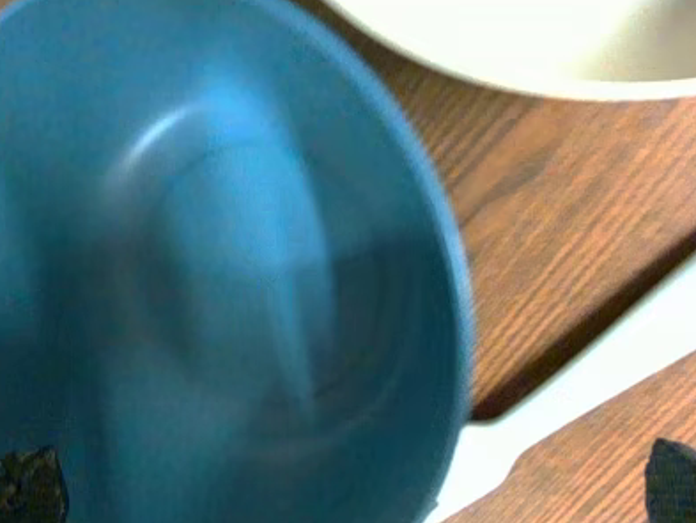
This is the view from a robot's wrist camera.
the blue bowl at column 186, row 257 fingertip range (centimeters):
13.4
